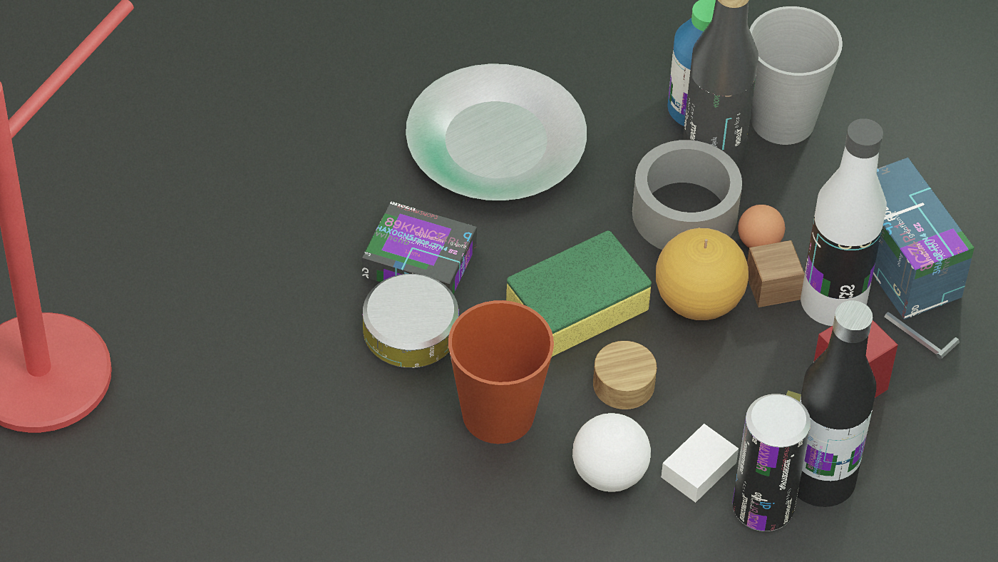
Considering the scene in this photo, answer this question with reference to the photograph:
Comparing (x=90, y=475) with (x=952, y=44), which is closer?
(x=90, y=475)

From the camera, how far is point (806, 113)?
8.590 feet

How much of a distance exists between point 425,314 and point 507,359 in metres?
0.088

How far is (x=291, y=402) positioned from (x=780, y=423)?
0.444 meters

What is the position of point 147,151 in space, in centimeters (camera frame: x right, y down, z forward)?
(-32.9, -12.1, 263.5)

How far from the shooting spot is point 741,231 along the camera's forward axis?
2.558 meters

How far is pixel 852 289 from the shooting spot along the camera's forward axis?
97.84 inches

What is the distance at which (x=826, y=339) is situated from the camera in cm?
243.0

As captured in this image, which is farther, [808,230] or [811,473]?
[808,230]

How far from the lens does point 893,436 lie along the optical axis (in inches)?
96.54

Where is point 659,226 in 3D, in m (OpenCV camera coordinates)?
(0.145, -0.050, 2.553)

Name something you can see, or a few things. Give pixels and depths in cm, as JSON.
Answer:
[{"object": "plate", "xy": [496, 132], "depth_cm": 265.3}, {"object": "sponge", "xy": [583, 289], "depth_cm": 249.3}]

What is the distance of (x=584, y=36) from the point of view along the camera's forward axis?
273.7cm

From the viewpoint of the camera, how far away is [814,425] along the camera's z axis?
2.322m

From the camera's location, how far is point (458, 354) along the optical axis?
240.4cm

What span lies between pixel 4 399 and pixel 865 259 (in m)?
0.759

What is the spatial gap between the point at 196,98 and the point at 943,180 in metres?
0.711
